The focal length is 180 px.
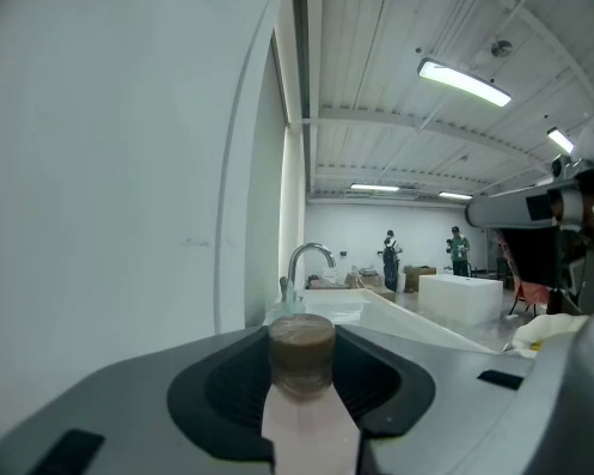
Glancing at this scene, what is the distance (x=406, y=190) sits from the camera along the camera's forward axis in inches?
165.96

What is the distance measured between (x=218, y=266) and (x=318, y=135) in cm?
309.9

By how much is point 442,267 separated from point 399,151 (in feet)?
13.05

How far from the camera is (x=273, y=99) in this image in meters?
1.25

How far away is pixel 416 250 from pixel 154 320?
18.862 ft

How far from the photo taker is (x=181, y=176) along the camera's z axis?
0.461 ft

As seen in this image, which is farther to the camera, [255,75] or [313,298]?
[313,298]

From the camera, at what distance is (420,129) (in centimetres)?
195.3

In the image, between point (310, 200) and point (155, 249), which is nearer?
point (155, 249)

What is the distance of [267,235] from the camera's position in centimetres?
132.6

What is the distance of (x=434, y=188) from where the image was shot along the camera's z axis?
13.729 feet

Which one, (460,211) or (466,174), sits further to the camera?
(460,211)

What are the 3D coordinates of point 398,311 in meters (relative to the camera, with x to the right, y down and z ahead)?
(0.386, 0.286, 0.603)

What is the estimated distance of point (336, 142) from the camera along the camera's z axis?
2.92 m

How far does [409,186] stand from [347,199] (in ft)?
5.70

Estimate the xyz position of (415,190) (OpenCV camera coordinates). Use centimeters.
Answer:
(316.5, -126.1, 420.2)

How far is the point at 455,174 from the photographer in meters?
3.45

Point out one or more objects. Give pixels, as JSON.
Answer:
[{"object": "bottle", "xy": [310, 434]}]
